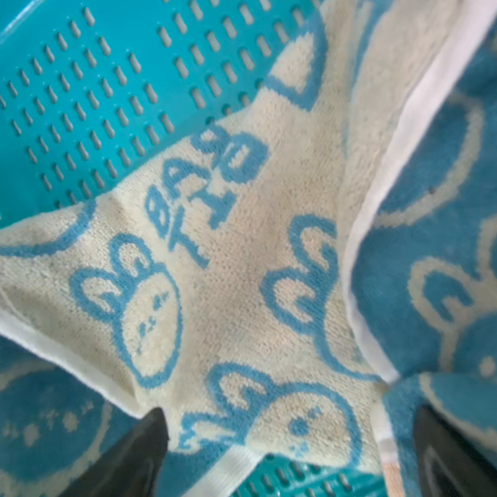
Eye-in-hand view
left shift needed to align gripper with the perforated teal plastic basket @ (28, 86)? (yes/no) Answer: yes
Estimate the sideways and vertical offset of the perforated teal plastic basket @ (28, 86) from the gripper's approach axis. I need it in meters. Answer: 0.127 m to the left, 0.099 m up
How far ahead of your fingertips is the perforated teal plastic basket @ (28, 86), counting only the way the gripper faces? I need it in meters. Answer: 0.101 m
